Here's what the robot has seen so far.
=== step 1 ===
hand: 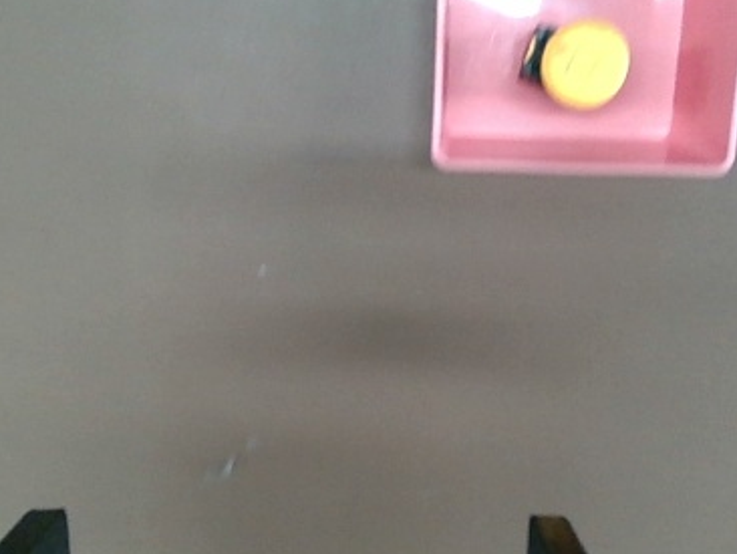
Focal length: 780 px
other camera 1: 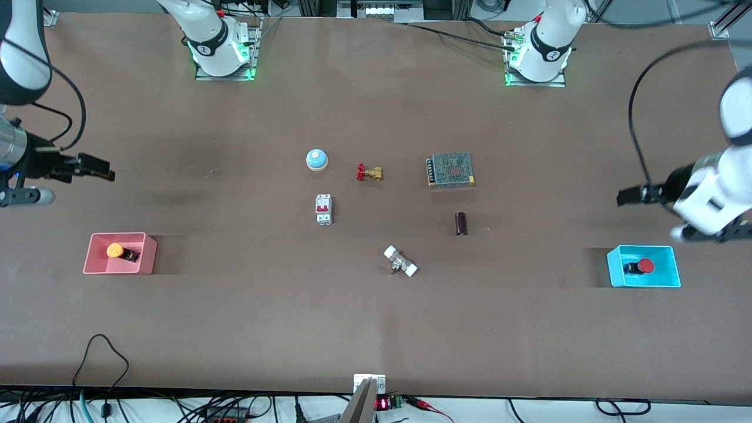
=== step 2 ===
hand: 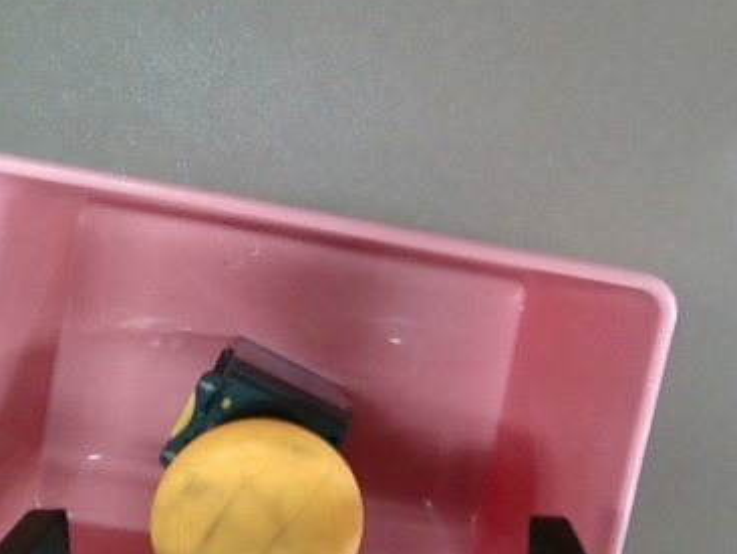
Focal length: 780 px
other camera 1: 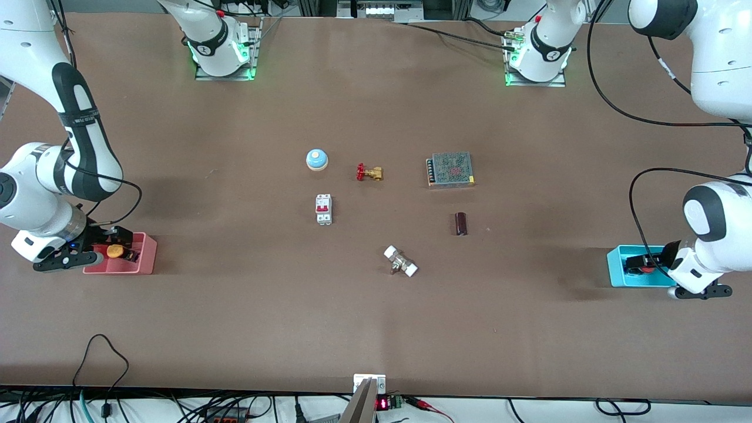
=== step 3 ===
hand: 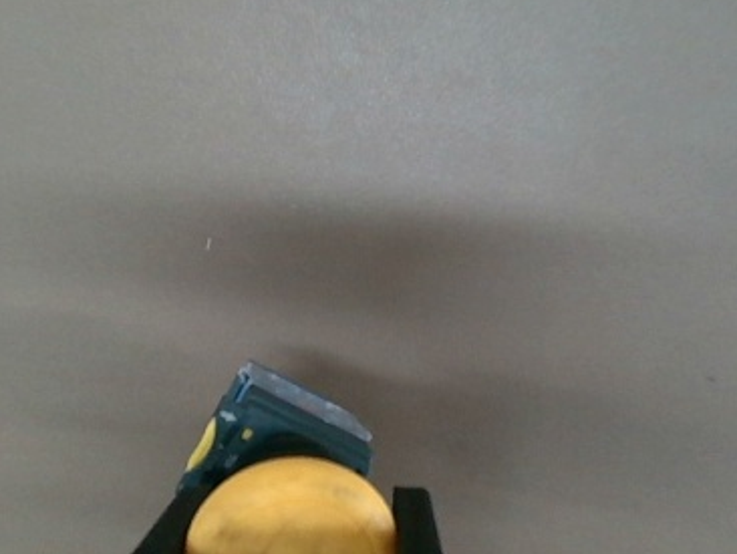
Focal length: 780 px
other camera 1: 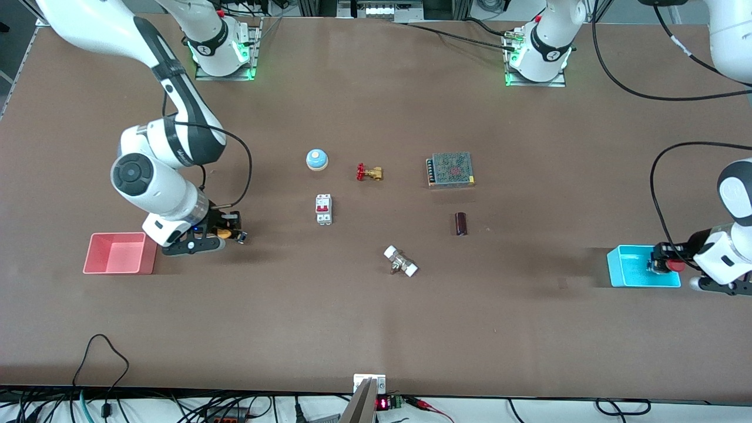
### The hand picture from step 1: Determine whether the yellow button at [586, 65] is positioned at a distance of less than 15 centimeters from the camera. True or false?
False.

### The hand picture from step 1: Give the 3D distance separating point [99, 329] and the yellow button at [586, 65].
It comes to 32.3 centimeters.

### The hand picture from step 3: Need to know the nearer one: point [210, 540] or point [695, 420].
Point [210, 540], it seems.

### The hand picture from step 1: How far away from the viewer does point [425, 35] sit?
I'd estimate 42.6 centimeters.

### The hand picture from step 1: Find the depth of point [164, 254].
Around 46.7 centimeters.

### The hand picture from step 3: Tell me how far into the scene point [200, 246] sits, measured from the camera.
It's 25.7 centimeters away.

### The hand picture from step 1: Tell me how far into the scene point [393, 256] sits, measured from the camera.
I'd say 46.1 centimeters.

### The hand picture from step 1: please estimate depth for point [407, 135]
Looks like 44.1 centimeters.

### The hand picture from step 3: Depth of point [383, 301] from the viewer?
I'd say 25.8 centimeters.

